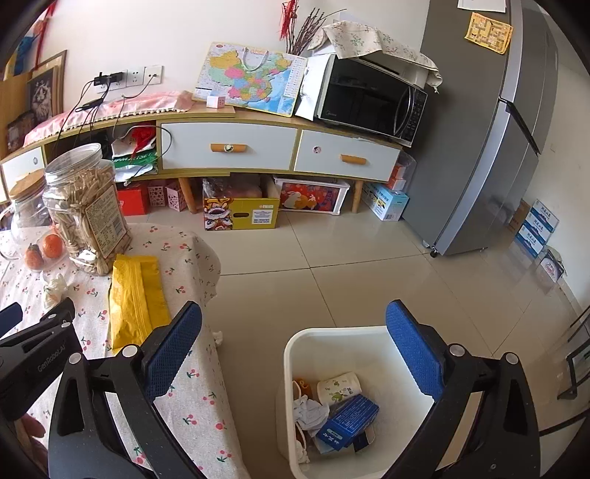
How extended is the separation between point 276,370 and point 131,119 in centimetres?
85.2

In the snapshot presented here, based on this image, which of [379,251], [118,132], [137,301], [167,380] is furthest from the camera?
[379,251]

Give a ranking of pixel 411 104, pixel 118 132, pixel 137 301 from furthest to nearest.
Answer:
pixel 411 104 → pixel 118 132 → pixel 137 301

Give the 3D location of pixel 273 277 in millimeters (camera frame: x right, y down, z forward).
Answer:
(-68, 117, 707)

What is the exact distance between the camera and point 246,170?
0.789 m

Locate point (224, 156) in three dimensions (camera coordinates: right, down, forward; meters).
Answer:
(-0.245, -0.291, 0.724)

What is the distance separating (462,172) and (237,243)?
979 mm

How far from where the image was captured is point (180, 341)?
8.0 cm

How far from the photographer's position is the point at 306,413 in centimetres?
32.0

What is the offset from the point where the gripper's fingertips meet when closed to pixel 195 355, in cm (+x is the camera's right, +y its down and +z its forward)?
(-10.1, 7.9, 6.2)

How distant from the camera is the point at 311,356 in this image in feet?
1.053

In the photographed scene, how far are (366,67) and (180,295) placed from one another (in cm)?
83.2

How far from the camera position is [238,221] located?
32.22 inches

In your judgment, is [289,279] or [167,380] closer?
[167,380]

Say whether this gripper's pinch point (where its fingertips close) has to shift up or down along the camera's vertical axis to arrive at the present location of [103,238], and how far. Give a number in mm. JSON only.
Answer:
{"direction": "up", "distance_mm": 38}

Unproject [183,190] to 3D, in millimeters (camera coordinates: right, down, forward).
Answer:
(-428, -193, 787)

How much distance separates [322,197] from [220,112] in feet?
1.865

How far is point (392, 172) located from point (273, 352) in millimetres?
973

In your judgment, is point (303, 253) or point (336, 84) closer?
point (336, 84)

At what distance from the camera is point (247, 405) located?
0.399 metres

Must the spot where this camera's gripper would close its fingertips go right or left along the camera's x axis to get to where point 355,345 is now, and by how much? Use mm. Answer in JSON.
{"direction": "right", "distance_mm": 94}

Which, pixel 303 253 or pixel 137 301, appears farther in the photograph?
pixel 303 253

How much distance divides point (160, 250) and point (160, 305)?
0.316 feet

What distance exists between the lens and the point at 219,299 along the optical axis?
60.3 centimetres

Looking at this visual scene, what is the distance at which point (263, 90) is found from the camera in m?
0.756

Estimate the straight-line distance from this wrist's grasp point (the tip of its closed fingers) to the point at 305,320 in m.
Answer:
0.518

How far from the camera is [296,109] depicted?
31.79 inches
